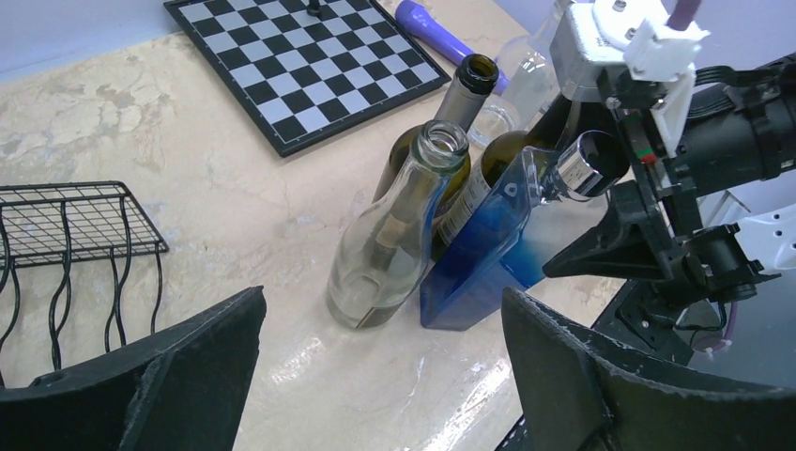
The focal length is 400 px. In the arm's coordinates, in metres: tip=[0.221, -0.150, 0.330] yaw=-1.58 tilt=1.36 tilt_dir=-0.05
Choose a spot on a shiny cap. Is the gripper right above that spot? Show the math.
Shiny cap: pixel (588, 164)
Going straight down, the gripper lands at: (325, 400)
Gap right in the image ≈ 0.120 m
Gap up in the image ≈ 0.094 m
Image right, in the arm's axes = (cos(yaw), sin(yaw)) = (cos(-1.58), sin(-1.58)) = (-0.009, -1.000)
Image up, in the arm's axes = (-sin(yaw), cos(yaw)) = (1.000, -0.009)
Move = gap right × image right + gap up × image up = 0.120 × (-0.009, -1.000) + 0.094 × (1.000, -0.009) = (0.093, -0.121) m
Target = tip + move = (0.221, -0.150) + (0.093, -0.121) = (0.314, -0.271) m
Distance to move = √(0.093² + (-0.121)²) = 0.153 m
Lined up (within 0.02 m)? 0.153 ≥ 0.02, so no
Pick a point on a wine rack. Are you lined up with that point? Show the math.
Wine rack: pixel (66, 225)
Going straight down, the gripper lands at: (325, 400)
Gap right in the image ≈ -0.244 m
Gap up in the image ≈ 0.123 m
Image right, in the arm's axes = (cos(yaw), sin(yaw)) = (cos(-1.58), sin(-1.58)) = (-0.009, -1.000)
Image up, in the arm's axes = (-sin(yaw), cos(yaw)) = (1.000, -0.009)
Move = gap right × image right + gap up × image up = -0.244 × (-0.009, -1.000) + 0.123 × (1.000, -0.009) = (0.125, 0.243) m
Target = tip + move = (0.221, -0.150) + (0.125, 0.243) = (0.346, 0.093) m
Distance to move = √(0.125² + 0.243²) = 0.273 m
Lined up (within 0.02 m)? 0.273 ≥ 0.02, so no
